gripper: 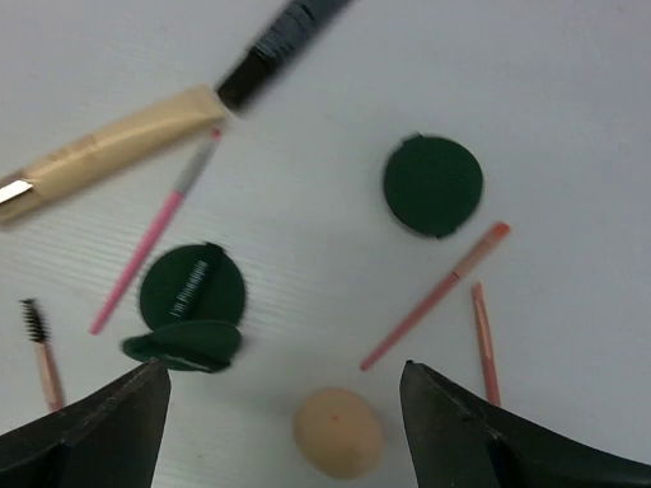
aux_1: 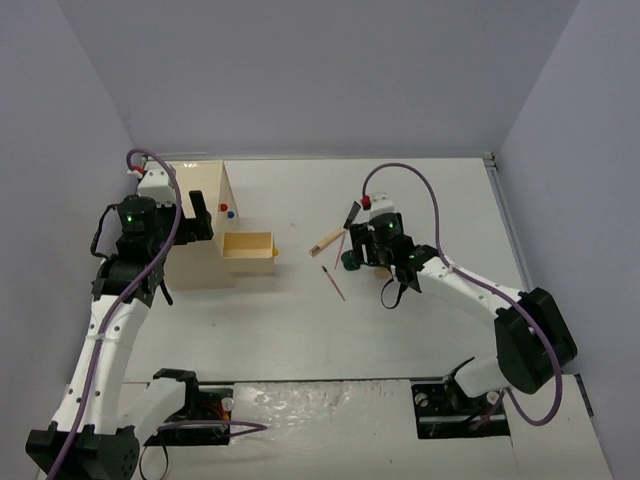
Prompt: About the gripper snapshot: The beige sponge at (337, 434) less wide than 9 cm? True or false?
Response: true

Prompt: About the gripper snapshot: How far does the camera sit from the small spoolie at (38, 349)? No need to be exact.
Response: 24 cm or so.

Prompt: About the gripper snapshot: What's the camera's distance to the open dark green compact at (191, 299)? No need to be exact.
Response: Depth: 24 cm.

